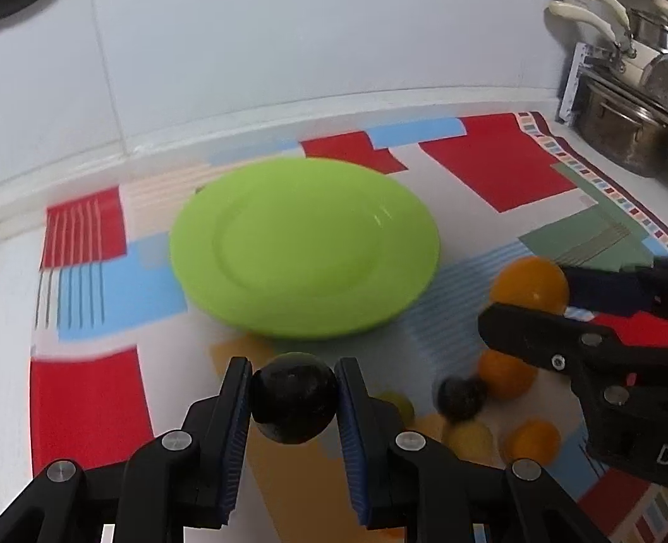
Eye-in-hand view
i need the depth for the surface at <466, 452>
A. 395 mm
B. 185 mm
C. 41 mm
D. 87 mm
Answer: B
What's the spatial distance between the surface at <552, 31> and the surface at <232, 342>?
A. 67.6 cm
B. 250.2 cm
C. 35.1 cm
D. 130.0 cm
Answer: A
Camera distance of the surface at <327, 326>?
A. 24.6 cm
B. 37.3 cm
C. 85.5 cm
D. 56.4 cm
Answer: A
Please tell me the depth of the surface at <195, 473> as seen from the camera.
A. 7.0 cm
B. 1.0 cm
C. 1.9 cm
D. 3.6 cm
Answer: A
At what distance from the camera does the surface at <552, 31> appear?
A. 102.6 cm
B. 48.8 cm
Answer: B
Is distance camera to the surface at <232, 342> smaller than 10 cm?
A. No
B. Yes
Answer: A
